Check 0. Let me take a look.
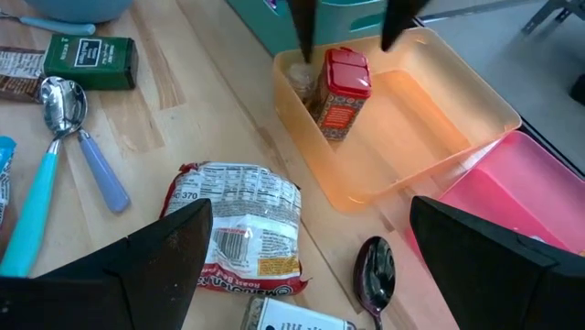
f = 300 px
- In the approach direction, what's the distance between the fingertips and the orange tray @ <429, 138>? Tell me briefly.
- 11.4 in in the pointing direction.
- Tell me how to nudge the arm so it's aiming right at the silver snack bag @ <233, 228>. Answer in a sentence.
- 2.3 in to the left and 3.1 in down should do it.
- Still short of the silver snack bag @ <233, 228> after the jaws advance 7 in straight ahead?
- No.
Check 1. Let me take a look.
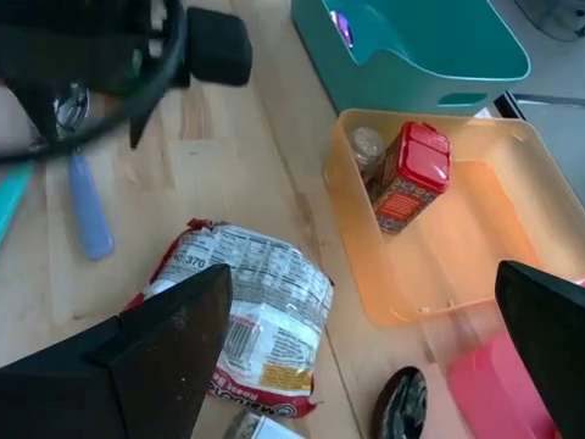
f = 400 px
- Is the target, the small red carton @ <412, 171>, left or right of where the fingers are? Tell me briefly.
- Confirmed: right.
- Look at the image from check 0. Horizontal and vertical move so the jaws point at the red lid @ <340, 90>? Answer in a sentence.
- Move 1.5 in to the right and 0.7 in up to align with the red lid @ <340, 90>.
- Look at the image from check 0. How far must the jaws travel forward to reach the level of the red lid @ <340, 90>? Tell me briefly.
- Something like 8.2 in.
